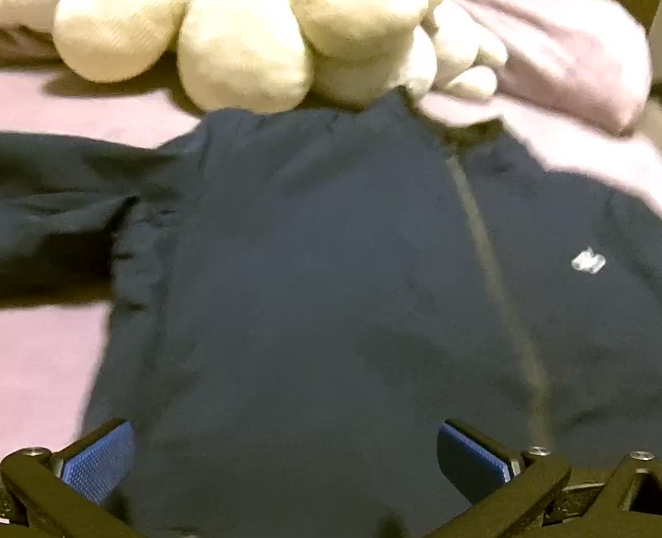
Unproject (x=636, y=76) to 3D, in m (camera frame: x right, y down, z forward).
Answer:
(0.576, -0.367, 0.700)

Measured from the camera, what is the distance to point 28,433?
0.189 m

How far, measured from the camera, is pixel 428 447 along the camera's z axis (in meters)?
0.211

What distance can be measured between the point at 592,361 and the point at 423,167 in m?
0.218

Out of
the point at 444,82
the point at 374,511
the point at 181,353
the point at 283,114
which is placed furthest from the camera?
the point at 444,82

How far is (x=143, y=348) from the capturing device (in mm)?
205

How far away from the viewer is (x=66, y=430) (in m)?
0.196

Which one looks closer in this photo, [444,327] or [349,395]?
[349,395]

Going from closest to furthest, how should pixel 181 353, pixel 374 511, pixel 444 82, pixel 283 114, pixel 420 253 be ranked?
pixel 374 511 → pixel 181 353 → pixel 420 253 → pixel 283 114 → pixel 444 82

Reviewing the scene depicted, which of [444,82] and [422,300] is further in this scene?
[444,82]

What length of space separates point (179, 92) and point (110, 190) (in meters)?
0.272

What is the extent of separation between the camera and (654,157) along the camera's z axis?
729 mm

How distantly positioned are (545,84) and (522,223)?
45.4cm

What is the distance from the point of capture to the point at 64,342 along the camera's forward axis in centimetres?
23.6

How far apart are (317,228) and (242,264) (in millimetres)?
64

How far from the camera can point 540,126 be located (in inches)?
25.60

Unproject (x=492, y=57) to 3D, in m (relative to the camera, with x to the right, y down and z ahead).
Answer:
(0.260, -0.336, 0.671)

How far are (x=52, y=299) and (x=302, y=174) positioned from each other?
0.660ft

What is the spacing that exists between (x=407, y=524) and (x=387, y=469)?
27mm

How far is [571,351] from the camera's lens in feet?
0.933

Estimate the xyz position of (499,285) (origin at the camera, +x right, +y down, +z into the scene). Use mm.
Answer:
(119, 10, 321)

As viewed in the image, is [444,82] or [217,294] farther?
[444,82]

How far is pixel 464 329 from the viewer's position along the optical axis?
0.906 ft
